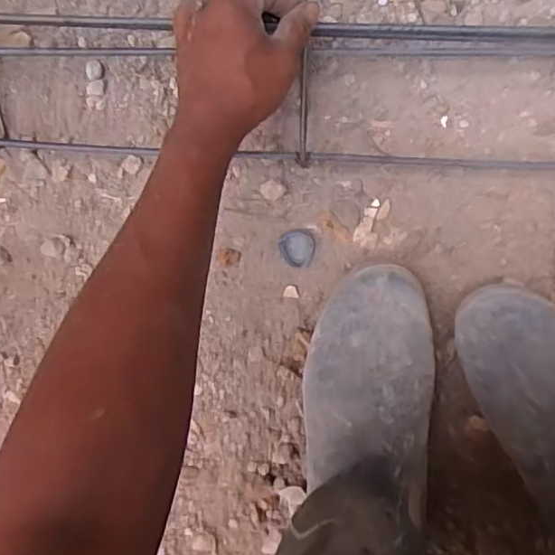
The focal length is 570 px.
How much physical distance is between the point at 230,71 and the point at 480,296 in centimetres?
27.6

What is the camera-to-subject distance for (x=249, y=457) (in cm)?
54.4

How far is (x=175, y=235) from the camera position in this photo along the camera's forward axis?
0.320m

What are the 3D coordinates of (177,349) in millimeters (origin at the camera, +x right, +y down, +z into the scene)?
(-52, 37, 303)

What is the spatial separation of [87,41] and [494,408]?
0.476m

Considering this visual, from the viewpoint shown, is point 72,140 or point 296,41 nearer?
point 296,41

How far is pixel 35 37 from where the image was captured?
0.499 m

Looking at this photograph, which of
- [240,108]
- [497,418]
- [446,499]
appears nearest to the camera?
[240,108]

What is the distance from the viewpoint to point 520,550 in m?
0.522

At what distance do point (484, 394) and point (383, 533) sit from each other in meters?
0.184

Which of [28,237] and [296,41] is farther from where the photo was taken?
[28,237]

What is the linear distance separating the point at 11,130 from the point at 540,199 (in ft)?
1.568

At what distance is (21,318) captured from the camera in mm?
547

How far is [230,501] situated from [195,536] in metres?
0.050

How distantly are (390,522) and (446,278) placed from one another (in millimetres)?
227

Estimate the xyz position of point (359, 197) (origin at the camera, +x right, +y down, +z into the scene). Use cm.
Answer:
(7.4, -7.3, 50.7)

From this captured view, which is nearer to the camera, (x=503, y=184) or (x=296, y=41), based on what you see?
(x=296, y=41)

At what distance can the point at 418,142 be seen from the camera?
497 mm

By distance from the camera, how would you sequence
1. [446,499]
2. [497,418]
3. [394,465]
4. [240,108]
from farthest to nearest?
[446,499] > [497,418] > [394,465] > [240,108]

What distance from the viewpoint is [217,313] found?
1.756 feet

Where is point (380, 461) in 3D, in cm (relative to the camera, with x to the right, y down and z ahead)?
(7.6, 13.4, 42.2)

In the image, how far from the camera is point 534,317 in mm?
465

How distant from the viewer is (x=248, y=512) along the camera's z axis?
1.809 feet
